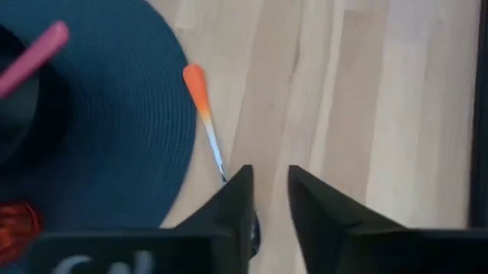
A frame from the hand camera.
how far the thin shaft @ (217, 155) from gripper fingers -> About 0.134 m from the thin shaft @ (217, 155).
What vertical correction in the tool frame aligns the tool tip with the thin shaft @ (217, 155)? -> It's 0.047 m down.
